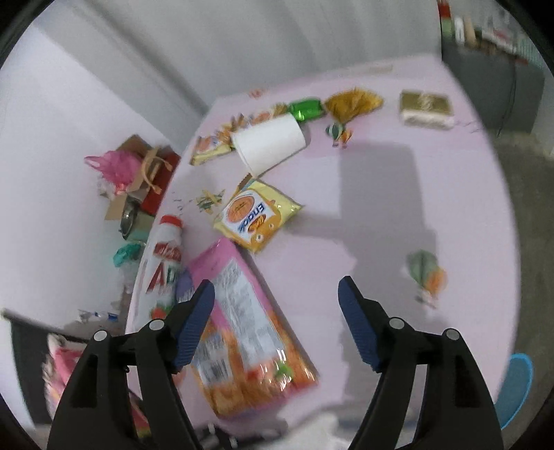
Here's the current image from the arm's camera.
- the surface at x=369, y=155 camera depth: 0.237 metres.
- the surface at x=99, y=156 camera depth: 0.907 metres.
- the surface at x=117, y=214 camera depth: 0.935 metres.
